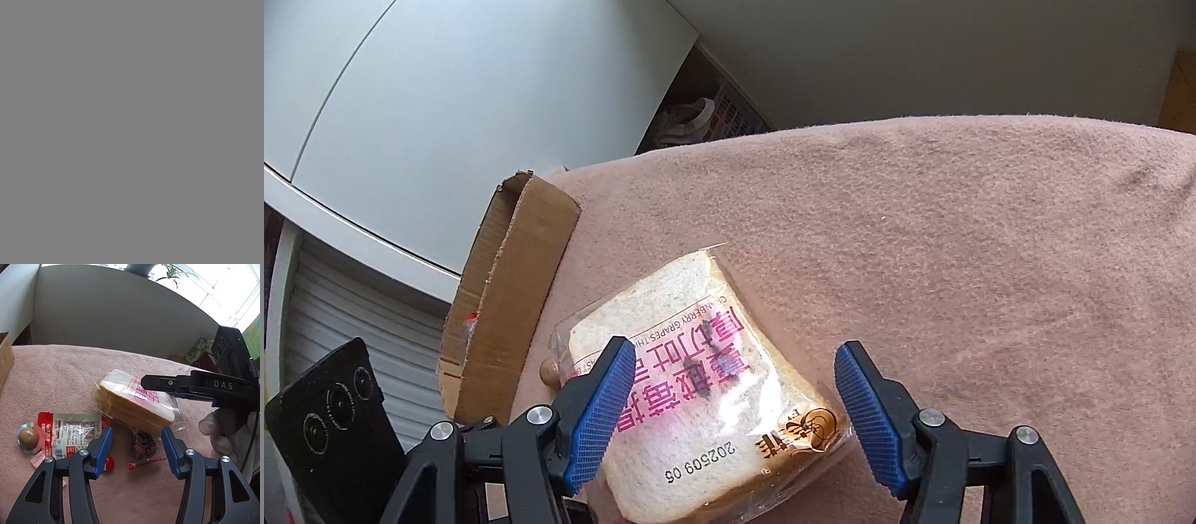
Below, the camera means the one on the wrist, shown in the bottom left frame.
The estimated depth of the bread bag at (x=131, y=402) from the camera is 13.2 cm.
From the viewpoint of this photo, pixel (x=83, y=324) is 57.3 cm away.
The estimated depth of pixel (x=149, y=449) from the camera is 13.8 cm.
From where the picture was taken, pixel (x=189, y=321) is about 63.7 cm away.
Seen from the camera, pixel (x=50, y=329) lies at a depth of 52.6 cm.
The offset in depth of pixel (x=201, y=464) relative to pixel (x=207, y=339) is -66.6 cm.
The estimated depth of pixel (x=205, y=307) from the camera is 114.8 cm.
